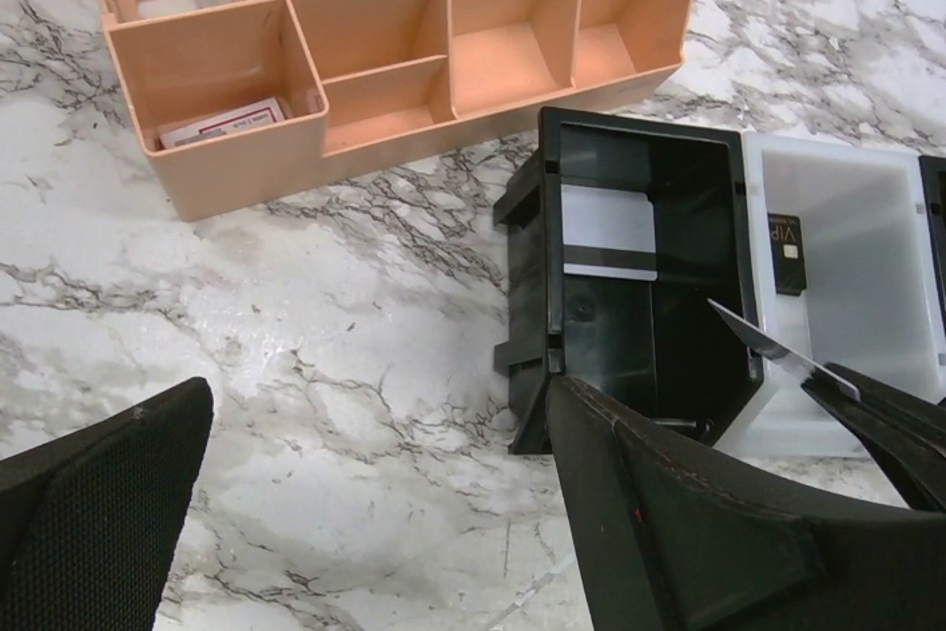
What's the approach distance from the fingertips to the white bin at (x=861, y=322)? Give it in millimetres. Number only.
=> 149
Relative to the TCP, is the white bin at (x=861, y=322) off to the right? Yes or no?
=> yes
